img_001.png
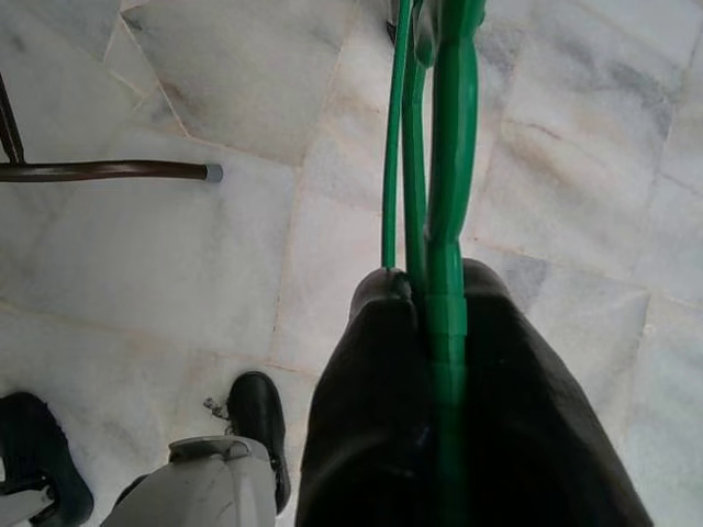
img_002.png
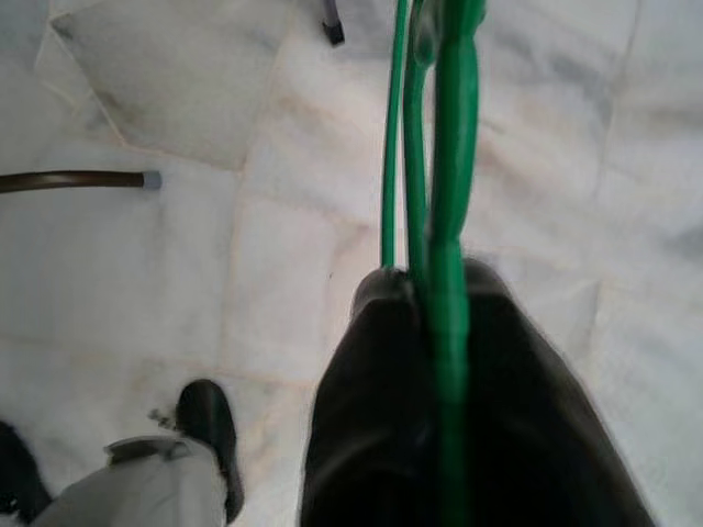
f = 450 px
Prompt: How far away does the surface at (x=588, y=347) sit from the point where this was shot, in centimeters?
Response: Around 71.3 cm

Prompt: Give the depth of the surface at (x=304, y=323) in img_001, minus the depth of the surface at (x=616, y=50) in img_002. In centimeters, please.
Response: -12.7 cm

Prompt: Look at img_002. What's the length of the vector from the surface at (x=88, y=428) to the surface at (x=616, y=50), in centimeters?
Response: Around 101.8 cm

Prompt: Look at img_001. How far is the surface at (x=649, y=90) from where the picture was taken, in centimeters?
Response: Around 74.6 cm

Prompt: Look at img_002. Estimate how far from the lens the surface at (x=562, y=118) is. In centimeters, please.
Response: Around 73.1 cm

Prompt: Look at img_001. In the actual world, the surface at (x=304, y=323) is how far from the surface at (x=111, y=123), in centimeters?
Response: Around 39.2 cm

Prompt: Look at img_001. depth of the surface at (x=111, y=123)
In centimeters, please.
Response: Around 61.9 cm

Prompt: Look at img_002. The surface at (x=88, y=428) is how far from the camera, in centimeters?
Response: Around 59.2 cm

